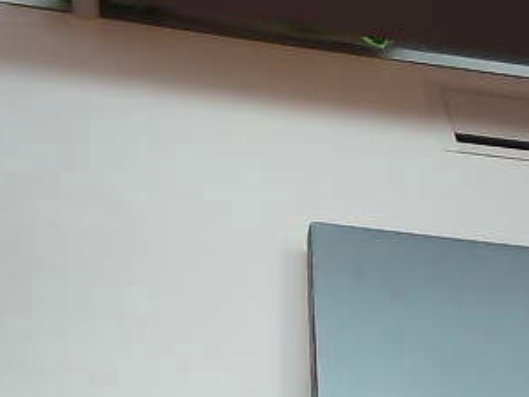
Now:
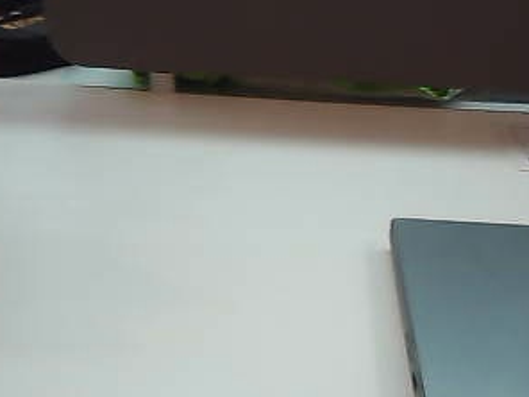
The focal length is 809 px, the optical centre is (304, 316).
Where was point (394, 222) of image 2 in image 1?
[311, 227]
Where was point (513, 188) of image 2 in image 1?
[436, 174]
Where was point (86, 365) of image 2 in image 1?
out of view
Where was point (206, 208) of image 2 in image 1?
[126, 187]
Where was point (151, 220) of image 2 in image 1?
[68, 202]
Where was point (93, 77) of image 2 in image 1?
out of view
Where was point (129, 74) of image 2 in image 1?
out of view
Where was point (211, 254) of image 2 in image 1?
[129, 251]
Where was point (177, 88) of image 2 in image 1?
[102, 13]
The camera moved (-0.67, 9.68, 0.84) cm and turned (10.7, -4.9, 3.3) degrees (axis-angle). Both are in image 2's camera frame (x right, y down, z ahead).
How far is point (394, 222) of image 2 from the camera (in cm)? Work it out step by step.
In image 1: (311, 227)
Lens distortion: small
With the camera's turn undone = (311, 227) rotated by (-10.7, 4.9, -3.3) degrees = (380, 376)
Parallax in y = 376 - 222 = 154 px
Pixels from centre = 376 - 316 = 60 px
Depth = (focal length * move down - pixels from centre * move ahead) / parallax = (809 * 9.68 - 60 * 0.84) / 154 = (7831.12 - 50.4) / 154 = 7780.72 / 154 = 50.5 cm
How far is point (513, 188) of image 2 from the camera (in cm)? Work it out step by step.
In image 1: (436, 174)
Lens distortion: small
With the camera's turn undone = (436, 174) rotated by (-10.7, 4.9, -3.3) degrees = (502, 316)
Parallax in y = 316 - 188 = 128 px
Pixels from centre = 316 - 316 = 0 px
Depth = (focal length * move down - pixels from centre * move ahead) / parallax = (809 * 9.68 - 0 * 0.84) / 128 = (7831.12 - 0) / 128 = 7831.12 / 128 = 61.2 cm
